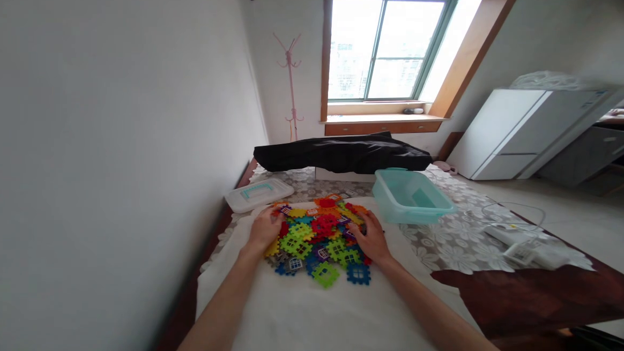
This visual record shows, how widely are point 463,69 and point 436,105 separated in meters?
0.496

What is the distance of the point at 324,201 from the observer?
2.009 ft

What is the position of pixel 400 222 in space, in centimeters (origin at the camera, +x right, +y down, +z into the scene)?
(28.3, 19.7, 54.7)

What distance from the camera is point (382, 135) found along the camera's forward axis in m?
0.776

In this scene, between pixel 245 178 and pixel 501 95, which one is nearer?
pixel 245 178

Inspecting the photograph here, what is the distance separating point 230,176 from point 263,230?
0.477 metres

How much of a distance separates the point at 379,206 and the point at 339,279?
0.327 metres

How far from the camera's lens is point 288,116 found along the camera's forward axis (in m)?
1.634

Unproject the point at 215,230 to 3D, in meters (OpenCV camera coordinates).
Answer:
(-0.311, 0.232, 0.548)

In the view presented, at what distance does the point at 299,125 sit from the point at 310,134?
7.32 inches

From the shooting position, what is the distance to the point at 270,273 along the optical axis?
1.325 feet

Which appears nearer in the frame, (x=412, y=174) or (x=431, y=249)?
(x=431, y=249)

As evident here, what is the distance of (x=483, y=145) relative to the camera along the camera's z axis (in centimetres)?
199.9

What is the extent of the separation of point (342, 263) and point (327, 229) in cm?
11.0

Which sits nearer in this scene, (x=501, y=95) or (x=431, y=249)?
(x=431, y=249)

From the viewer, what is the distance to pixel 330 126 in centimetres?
195.8

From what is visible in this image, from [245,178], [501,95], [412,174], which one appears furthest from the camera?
[501,95]

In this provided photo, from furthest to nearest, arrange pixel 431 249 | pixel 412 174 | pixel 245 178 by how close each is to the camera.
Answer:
pixel 245 178 > pixel 412 174 > pixel 431 249

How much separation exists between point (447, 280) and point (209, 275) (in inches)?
21.88

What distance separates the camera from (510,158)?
1.992m

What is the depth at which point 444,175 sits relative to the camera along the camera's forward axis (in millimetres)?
845

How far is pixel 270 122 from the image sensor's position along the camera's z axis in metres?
1.711

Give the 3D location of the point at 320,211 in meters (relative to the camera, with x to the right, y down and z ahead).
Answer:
(0.026, 0.154, 0.549)
